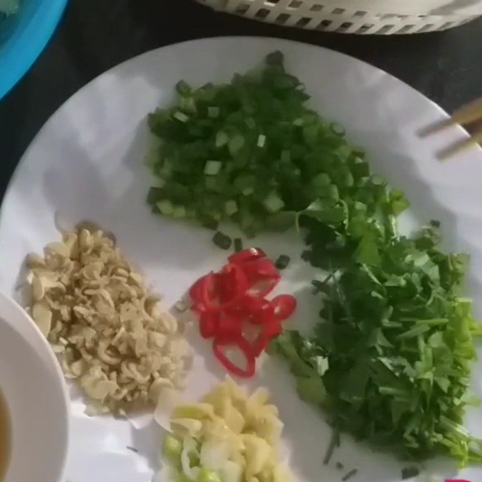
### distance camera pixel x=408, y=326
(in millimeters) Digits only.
559

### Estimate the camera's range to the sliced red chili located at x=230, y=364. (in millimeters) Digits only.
562

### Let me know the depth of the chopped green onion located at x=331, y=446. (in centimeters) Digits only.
56

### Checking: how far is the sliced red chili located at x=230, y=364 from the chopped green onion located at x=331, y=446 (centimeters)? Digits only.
6

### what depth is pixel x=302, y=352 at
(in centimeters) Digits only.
56

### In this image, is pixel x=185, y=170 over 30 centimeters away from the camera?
yes

